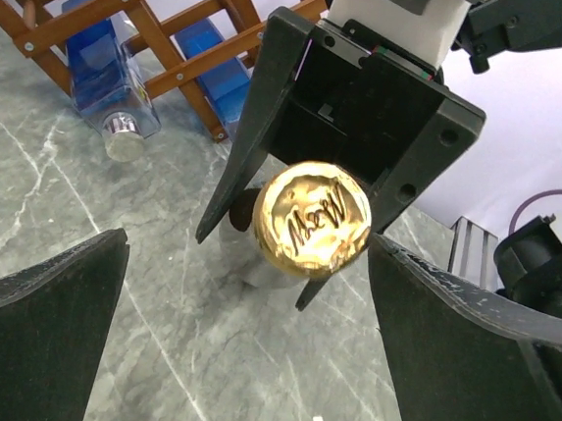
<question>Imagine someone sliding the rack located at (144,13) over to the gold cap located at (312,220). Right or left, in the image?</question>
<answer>Right</answer>
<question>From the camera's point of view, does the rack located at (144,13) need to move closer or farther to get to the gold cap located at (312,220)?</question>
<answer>Closer</answer>
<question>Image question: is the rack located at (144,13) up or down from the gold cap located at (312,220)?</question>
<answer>Up</answer>
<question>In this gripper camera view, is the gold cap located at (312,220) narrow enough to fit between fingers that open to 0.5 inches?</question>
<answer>No</answer>
